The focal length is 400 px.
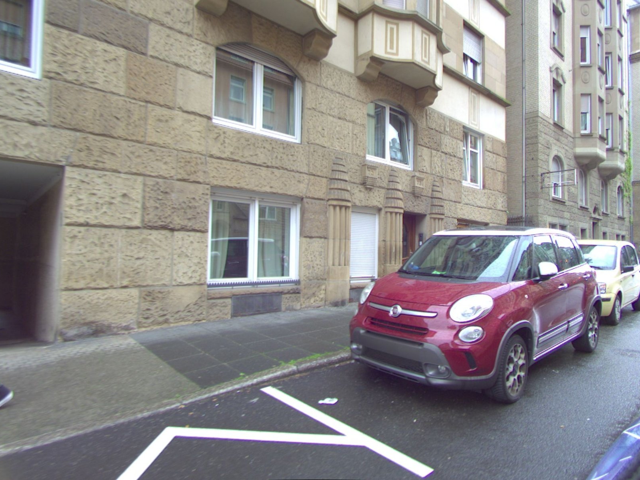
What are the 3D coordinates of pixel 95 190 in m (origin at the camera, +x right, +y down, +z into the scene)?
(-3.13, -0.67, 5.49)

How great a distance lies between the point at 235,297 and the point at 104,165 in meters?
2.92

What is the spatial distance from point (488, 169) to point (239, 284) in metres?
9.64

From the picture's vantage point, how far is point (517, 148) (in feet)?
55.1

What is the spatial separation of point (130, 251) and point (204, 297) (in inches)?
54.1

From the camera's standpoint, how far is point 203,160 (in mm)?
6553

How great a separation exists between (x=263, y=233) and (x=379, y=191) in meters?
3.02

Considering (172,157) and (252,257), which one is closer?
(172,157)

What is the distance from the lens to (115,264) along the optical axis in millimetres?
5701

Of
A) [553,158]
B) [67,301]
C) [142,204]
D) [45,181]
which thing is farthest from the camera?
[553,158]

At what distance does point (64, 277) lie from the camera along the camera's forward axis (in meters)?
5.29

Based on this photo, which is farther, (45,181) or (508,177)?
(508,177)

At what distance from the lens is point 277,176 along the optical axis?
24.5 feet

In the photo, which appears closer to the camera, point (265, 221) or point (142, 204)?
point (142, 204)

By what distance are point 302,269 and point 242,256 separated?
180 inches

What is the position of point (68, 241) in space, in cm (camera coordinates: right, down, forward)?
(-337, 1, 529)

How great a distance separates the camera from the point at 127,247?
5.80 m

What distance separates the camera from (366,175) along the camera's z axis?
9.02 metres

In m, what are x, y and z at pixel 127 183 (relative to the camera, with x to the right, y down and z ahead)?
(-2.82, -0.81, 5.80)

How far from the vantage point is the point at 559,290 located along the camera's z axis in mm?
4445

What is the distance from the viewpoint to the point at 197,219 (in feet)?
21.3

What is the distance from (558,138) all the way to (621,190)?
10355 millimetres

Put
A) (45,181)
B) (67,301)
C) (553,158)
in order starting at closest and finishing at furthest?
(67,301), (45,181), (553,158)
